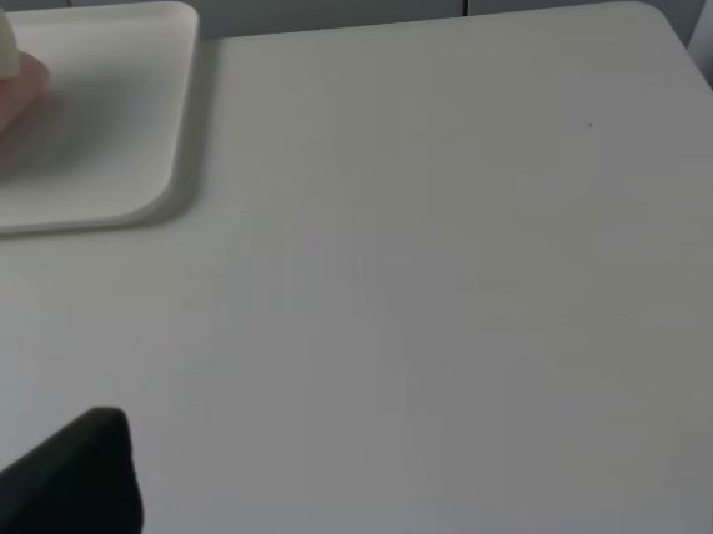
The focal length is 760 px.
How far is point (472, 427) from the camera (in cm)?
40.4
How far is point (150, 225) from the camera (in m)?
0.503
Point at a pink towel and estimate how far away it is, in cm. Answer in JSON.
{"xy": [19, 90], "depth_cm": 58.1}
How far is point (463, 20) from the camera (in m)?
0.653
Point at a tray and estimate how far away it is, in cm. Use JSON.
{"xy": [114, 136], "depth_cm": 56.5}
